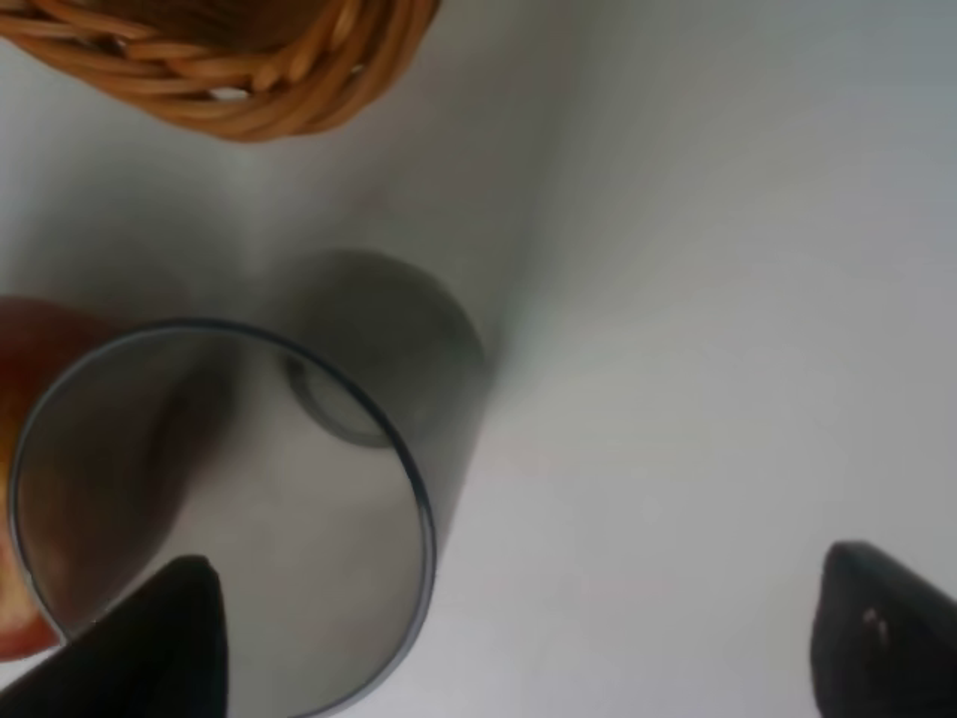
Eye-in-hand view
1. Side offset from my fingertips to the apple at (27,341)?
left: 9.7 centimeters
2. fingertips to the apple at (27,341), forward component along the gripper's pointing direction only?
7.2 centimeters
3. Seen from my wrist camera, is the apple at (27,341) above or below my line, and how far?
up: 0.7 centimeters
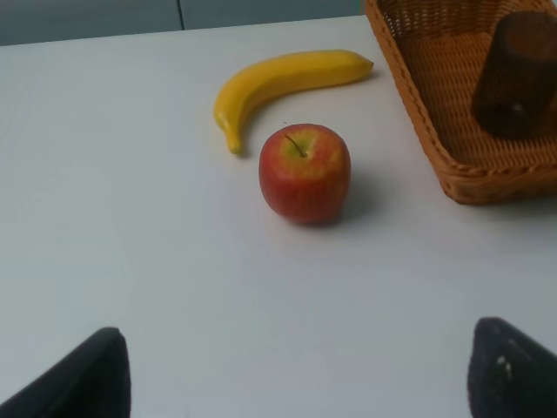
4. Side offset from my fingertips to the red apple?
right: 1.5 centimeters
5. fingertips to the dark brown cup, forward component along the gripper's pointing direction only?
35.3 centimeters
6. Seen from my wrist camera, is the dark brown cup above or below my line, and how far?
up: 0.7 centimeters
